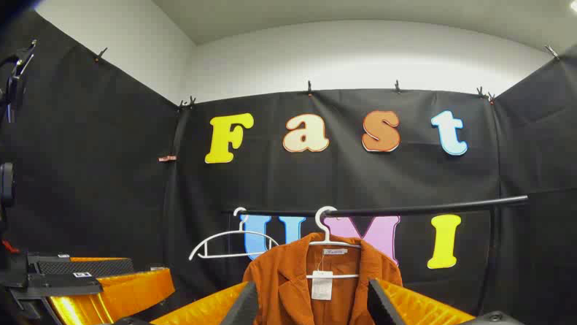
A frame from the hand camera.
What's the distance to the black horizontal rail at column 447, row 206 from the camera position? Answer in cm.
I'd estimate 32.7 centimetres.
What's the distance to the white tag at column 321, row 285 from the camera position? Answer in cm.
I'd estimate 47.8 centimetres.
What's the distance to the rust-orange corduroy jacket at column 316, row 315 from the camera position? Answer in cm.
I'd estimate 45.6 centimetres.
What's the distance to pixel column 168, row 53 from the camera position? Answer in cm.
I'd estimate 168.5 centimetres.
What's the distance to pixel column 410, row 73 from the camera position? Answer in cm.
I'd estimate 145.3 centimetres.
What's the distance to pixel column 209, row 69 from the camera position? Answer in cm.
I'd estimate 189.5 centimetres.
